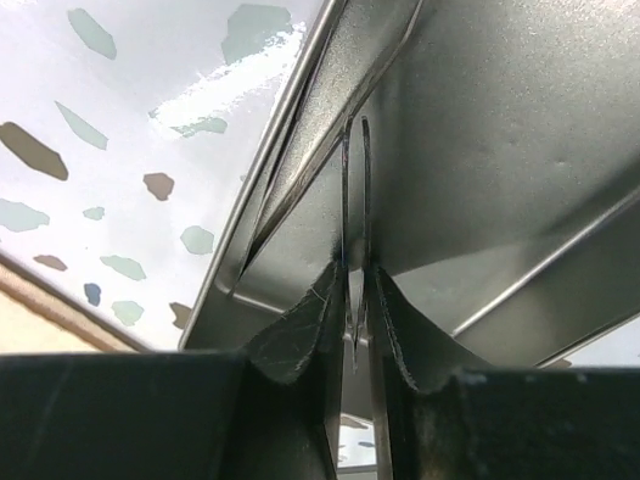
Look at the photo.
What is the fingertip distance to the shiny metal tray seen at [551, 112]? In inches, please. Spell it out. Three inches
